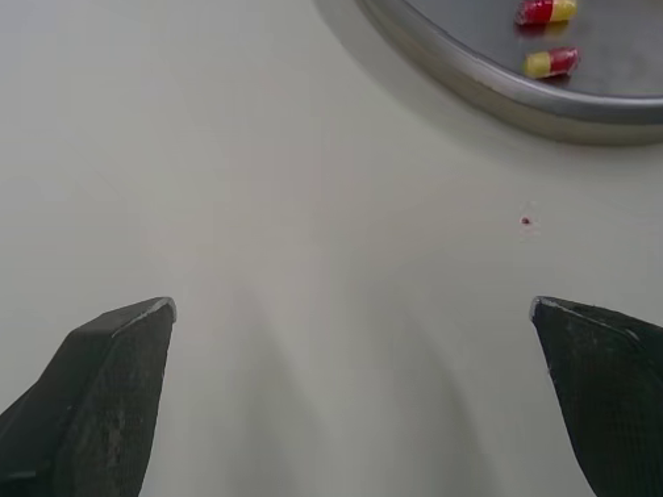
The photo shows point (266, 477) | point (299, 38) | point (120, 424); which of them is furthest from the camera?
point (299, 38)

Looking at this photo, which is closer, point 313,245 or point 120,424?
point 120,424

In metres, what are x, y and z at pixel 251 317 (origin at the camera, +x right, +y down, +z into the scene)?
(-0.022, 0.019, 0.145)

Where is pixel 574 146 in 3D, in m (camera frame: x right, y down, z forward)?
(0.073, -0.031, 0.159)

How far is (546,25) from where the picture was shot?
175 millimetres

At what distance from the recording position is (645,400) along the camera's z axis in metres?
0.070

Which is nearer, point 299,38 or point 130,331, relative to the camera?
point 130,331

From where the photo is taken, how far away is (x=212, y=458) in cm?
13.0

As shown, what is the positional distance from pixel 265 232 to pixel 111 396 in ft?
0.300

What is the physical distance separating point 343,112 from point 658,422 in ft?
0.428

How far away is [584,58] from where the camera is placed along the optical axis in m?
0.166

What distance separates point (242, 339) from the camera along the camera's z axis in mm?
143

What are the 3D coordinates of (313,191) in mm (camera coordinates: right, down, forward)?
(-5, -17, 160)

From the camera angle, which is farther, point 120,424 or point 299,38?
point 299,38

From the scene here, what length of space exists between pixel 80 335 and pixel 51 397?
0.045 ft

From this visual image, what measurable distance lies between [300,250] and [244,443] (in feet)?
0.182

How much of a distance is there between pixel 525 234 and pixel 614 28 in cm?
7.9

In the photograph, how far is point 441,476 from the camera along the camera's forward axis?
0.406 feet

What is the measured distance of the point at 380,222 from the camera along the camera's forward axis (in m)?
0.153

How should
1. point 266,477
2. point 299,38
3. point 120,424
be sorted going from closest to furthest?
point 120,424, point 266,477, point 299,38

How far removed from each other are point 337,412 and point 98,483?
78mm

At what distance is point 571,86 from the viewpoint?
16.3 cm

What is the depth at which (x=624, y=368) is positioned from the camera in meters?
0.075
